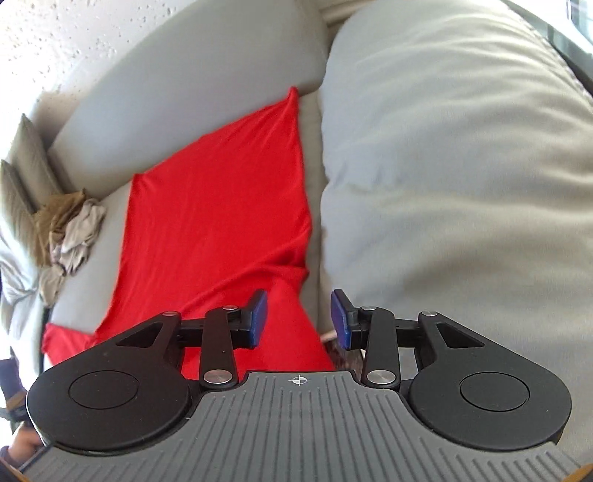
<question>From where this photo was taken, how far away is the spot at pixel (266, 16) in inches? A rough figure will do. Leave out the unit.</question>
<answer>13</answer>
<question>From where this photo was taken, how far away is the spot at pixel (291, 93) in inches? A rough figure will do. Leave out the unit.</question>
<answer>16</answer>
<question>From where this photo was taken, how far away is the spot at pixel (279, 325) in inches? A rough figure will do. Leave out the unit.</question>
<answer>9</answer>
